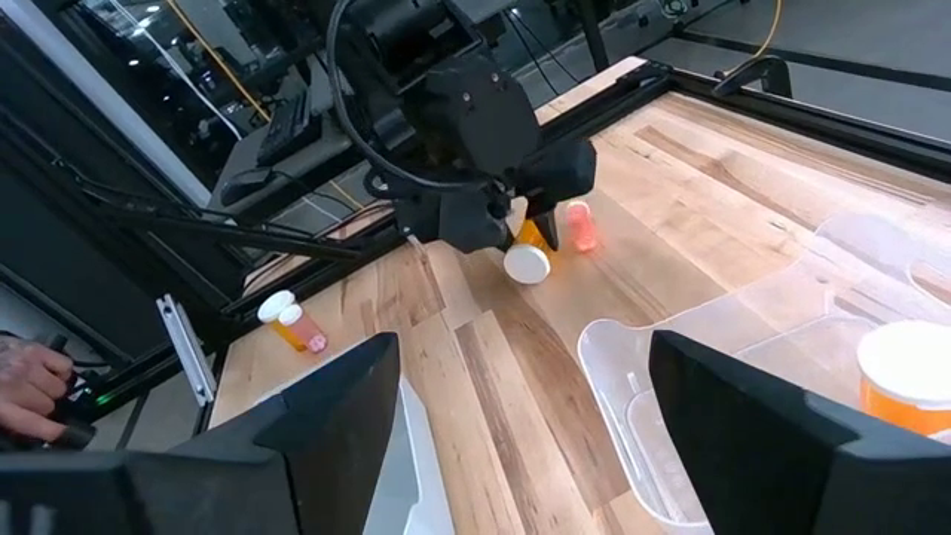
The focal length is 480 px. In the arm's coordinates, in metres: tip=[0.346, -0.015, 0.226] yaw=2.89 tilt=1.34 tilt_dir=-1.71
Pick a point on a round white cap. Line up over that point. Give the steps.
Round white cap: pixel (907, 348)
Going straight down, the gripper lands: below the image
Offset right in the image ≈ 0.138 m
Offset up in the image ≈ 0.088 m
Image right, in the arm's axes = (cos(yaw), sin(yaw)) = (cos(2.89), sin(2.89)) = (-0.969, 0.249)
Image up, in the arm's axes = (-sin(yaw), cos(yaw)) = (-0.249, -0.969)
Move = offset right × image right + offset up × image up = 0.138 × (-0.969, 0.249) + 0.088 × (-0.249, -0.969) = (-0.156, -0.051) m
Goal = tip + move = (0.346, -0.015) + (-0.156, -0.051) = (0.190, -0.066) m
Distance to move = √((-0.156)² + (-0.051)²) = 0.164 m
Lined up before the move (within 0.02 m)? 0.164 ≥ 0.02, so no
